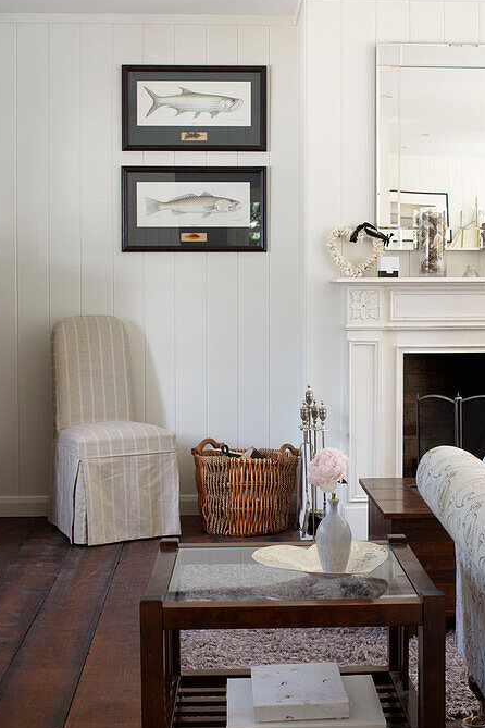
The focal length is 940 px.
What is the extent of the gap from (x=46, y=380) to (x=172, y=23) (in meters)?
1.93

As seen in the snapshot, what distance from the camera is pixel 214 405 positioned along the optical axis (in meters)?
4.86

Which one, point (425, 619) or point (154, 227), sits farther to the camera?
point (154, 227)

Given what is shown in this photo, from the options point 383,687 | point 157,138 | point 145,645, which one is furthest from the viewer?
point 157,138

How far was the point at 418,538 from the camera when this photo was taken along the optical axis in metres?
3.05

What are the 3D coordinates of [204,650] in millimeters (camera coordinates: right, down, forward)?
(-113, 867, 2893)

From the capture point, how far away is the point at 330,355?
4381mm

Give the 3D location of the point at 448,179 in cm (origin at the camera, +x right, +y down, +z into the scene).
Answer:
(96, -86, 431)

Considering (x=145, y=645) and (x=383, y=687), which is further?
(x=383, y=687)

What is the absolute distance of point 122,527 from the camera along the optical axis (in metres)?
4.31

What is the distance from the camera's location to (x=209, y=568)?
2185mm

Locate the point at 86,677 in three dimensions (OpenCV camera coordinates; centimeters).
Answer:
(-46, 92, 281)

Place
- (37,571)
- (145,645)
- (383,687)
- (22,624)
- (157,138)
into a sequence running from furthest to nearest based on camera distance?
(157,138) → (37,571) → (22,624) → (383,687) → (145,645)

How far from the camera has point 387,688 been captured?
7.58 ft

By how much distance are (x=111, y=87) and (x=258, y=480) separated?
2.10 m

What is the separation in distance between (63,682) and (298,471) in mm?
2098

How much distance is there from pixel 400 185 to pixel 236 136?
36.8 inches

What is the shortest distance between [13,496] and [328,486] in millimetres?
3138

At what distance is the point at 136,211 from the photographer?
15.6ft

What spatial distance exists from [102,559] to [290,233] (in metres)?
1.87

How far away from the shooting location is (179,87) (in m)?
4.70

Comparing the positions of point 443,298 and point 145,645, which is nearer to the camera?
point 145,645

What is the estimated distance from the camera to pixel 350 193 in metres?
4.30
